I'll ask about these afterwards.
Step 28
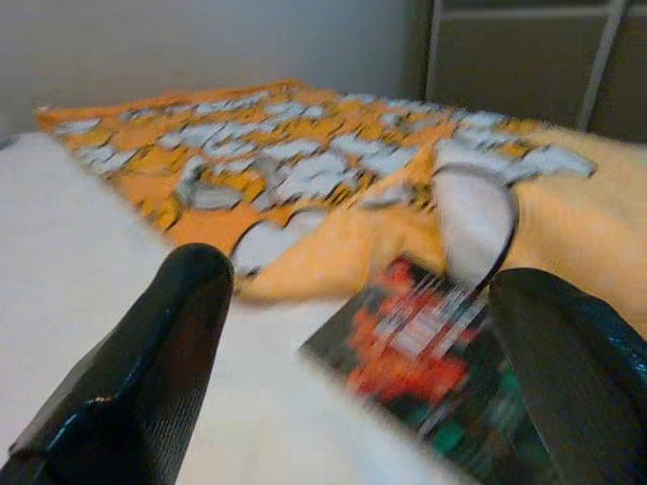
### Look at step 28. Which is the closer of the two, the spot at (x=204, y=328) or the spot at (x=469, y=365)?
The spot at (x=204, y=328)

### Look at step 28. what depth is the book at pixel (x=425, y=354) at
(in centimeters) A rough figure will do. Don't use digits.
Thirty-two centimetres

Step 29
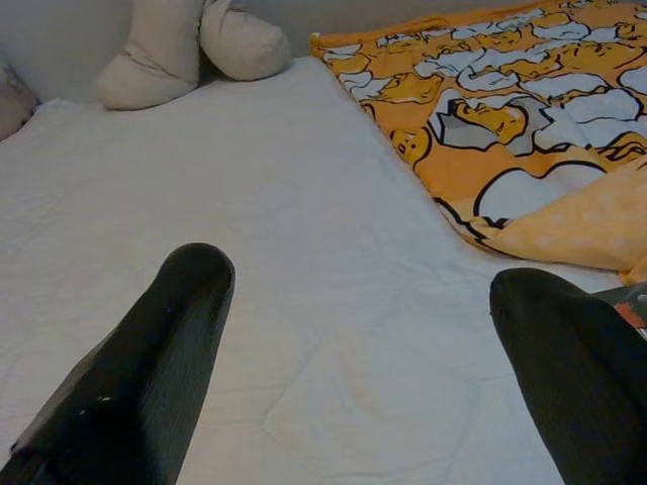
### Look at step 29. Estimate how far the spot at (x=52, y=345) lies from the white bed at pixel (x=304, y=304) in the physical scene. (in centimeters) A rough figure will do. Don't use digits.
Twenty-four centimetres

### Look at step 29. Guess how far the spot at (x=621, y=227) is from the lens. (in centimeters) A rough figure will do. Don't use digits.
Thirty-three centimetres

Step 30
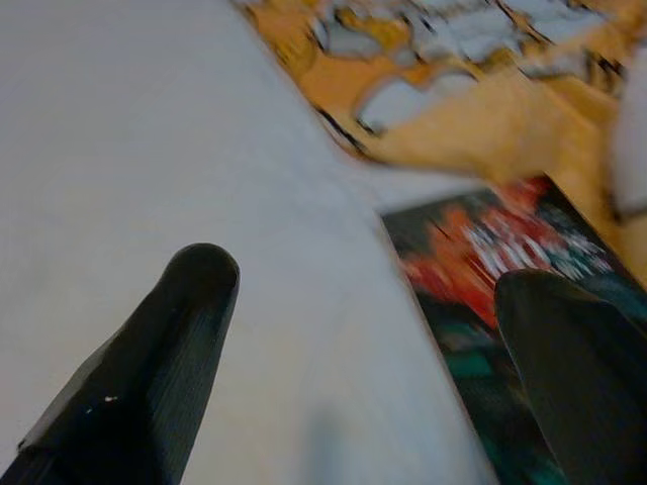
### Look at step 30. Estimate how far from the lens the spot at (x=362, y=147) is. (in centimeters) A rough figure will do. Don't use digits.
Thirty-six centimetres

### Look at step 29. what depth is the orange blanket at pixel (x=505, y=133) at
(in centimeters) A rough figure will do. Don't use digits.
Fifty-four centimetres

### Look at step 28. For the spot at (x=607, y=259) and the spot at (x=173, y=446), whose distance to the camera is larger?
The spot at (x=607, y=259)

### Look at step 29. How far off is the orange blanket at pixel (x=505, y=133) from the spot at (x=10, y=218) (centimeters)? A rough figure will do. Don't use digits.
Seventy-two centimetres

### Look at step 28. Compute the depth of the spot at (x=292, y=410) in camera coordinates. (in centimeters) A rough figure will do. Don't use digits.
Thirty centimetres

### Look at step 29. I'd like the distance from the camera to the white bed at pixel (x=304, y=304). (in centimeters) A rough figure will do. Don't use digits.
Thirty-seven centimetres

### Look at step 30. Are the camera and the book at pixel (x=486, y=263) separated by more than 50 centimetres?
No

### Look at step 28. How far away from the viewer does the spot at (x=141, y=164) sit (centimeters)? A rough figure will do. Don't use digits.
Seventy-two centimetres

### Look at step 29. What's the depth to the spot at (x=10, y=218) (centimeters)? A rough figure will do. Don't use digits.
Sixty-one centimetres

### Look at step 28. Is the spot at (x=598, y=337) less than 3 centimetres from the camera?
No

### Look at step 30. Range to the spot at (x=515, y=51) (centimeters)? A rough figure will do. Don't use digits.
Forty-six centimetres

